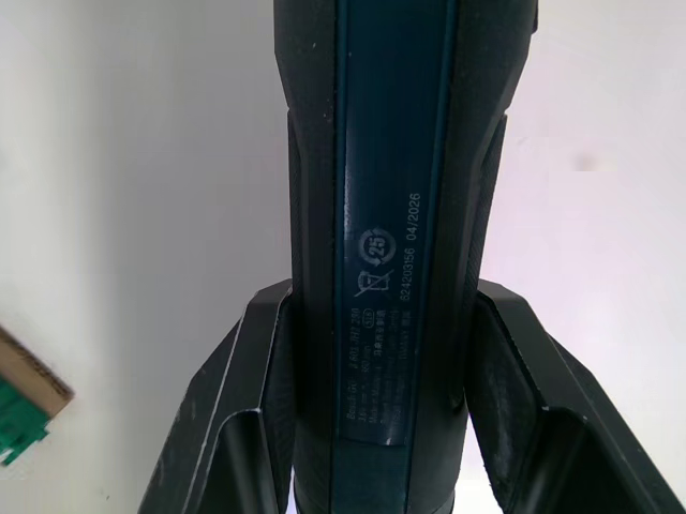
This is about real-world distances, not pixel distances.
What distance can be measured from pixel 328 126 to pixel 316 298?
0.028m

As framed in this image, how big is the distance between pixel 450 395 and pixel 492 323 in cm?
1.6

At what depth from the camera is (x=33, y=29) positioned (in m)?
0.117

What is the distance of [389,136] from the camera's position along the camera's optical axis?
0.199 feet

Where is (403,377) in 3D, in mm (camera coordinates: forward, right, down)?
(71, 11, 22)

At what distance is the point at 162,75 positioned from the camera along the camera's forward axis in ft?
0.388

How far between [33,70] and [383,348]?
127mm

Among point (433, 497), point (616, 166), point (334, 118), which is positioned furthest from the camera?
point (616, 166)

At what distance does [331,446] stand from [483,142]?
60 mm

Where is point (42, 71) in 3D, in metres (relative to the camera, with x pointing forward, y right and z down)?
(0.119, -0.086, -0.052)

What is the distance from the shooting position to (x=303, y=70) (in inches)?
2.43

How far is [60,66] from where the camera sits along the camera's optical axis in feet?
0.390

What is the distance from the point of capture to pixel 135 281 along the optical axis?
0.132 metres

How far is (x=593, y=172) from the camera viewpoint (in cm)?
12.0

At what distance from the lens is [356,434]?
0.249 feet

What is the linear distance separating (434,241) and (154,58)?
0.100 metres

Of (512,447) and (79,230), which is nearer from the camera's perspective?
(512,447)

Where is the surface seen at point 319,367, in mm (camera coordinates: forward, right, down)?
(74, -4, 21)

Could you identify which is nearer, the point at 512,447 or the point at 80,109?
the point at 512,447

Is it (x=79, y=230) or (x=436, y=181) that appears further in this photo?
(x=79, y=230)

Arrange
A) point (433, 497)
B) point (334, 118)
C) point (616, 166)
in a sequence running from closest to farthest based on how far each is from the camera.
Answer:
point (334, 118)
point (433, 497)
point (616, 166)

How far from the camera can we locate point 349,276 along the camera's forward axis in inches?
2.62

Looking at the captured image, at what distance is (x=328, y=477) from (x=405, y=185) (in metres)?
0.058
